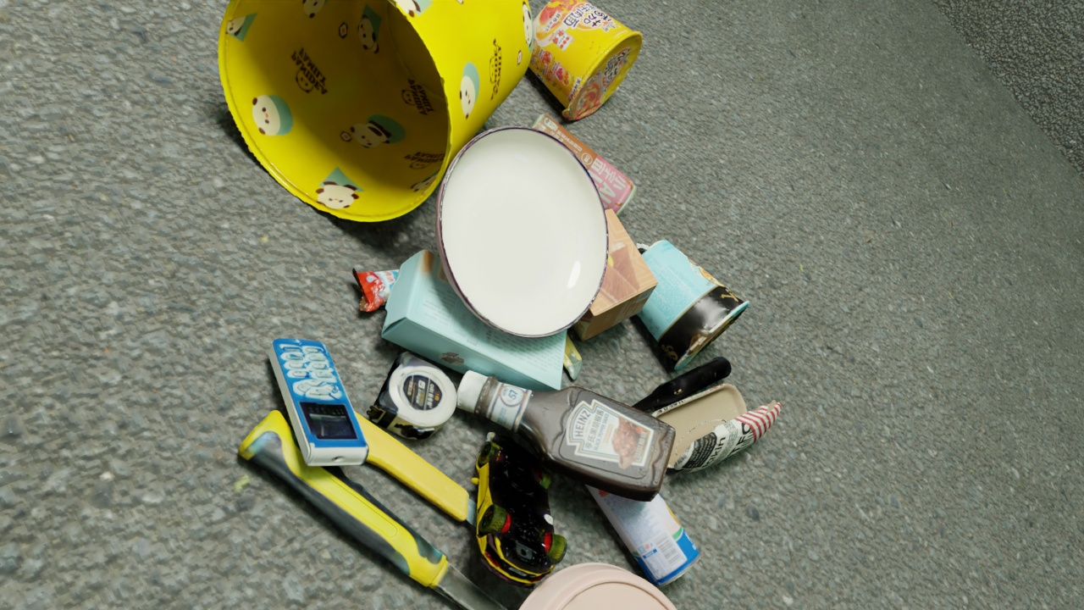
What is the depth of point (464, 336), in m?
0.697
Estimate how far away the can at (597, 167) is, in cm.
94.0
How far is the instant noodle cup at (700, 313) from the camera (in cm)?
87.8
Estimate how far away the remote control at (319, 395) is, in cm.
61.3
